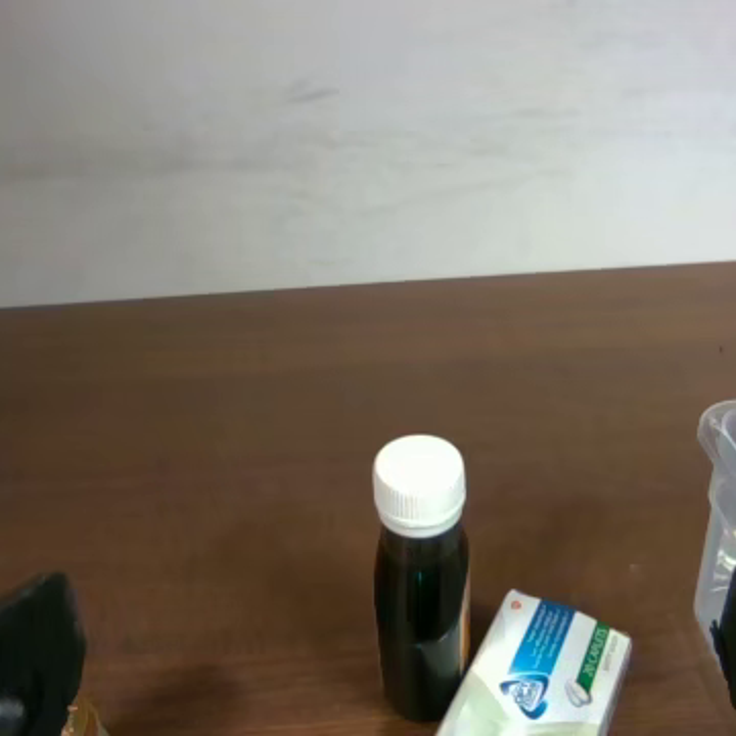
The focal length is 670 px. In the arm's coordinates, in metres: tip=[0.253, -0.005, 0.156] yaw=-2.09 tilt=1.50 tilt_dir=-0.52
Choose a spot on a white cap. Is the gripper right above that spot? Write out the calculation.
White cap: pixel (420, 463)
Going straight down, the gripper lands: below the picture
Error right in the picture ≈ 0.003 m
Error up in the picture ≈ 0.105 m
Picture right, in the arm's axes = (cos(yaw), sin(yaw)) = (cos(-2.09), sin(-2.09)) = (-0.496, -0.868)
Picture up, in the arm's axes = (-sin(yaw), cos(yaw)) = (0.868, -0.496)
Move = error right × picture right + error up × picture up = 0.003 × (-0.496, -0.868) + 0.105 × (0.868, -0.496) = (0.090, -0.055) m
New position = tip + move = (0.253, -0.005) + (0.090, -0.055) = (0.343, -0.060) m
Length of the move = √(0.090² + (-0.055)²) = 0.105 m
Lined up (within 0.02 m)? 0.105 ≥ 0.02, so no
